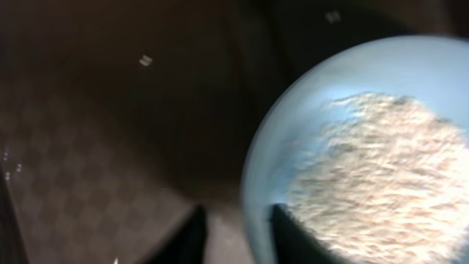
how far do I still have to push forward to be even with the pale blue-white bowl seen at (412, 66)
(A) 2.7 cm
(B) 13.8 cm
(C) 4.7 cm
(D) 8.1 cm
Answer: (C)
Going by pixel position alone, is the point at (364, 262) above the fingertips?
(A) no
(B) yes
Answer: (A)
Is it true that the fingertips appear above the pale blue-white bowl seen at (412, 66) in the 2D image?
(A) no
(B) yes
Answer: (A)
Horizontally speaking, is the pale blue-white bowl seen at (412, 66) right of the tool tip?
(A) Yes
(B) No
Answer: (A)
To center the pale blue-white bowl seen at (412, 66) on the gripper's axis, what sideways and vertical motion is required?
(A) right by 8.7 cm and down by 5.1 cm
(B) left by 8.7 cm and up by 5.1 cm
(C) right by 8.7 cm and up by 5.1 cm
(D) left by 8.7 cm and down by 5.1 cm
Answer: (C)
